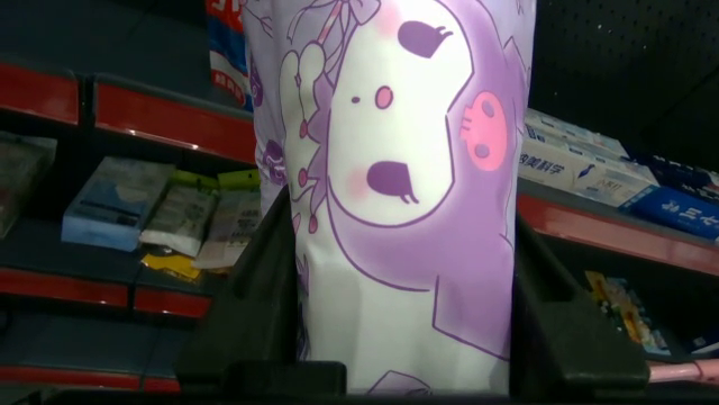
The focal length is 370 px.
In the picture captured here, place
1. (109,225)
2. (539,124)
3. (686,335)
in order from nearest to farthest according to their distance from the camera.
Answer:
(539,124), (109,225), (686,335)

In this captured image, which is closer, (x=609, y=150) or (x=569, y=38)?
(x=609, y=150)

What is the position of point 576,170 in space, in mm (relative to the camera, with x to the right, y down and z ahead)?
(287, -43, 472)

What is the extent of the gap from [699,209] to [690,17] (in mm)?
398

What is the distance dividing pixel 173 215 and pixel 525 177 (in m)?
0.611

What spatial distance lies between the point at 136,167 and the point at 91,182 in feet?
0.267

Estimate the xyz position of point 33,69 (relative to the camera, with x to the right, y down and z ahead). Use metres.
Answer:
(-0.282, -0.121, 0.338)

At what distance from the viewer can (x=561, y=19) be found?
0.674 m

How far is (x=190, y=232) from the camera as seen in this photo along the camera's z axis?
703 mm

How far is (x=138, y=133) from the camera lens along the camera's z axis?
0.364 metres

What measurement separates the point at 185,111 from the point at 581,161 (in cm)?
46.0

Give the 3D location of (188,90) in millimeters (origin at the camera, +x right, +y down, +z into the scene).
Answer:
(-161, -112, 370)

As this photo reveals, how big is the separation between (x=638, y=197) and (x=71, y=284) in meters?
0.890

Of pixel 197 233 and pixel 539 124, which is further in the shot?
pixel 197 233

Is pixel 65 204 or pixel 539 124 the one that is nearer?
pixel 539 124

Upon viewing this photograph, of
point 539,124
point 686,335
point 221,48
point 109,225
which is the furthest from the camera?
point 686,335

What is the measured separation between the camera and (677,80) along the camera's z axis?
2.462ft

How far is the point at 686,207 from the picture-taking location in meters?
0.509

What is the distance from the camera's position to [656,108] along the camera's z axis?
794 millimetres

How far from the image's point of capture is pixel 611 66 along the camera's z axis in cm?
73.5

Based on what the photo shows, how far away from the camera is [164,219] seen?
0.703m

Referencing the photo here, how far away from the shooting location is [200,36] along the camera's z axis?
1.464 feet

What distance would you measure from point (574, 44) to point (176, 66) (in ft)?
2.307
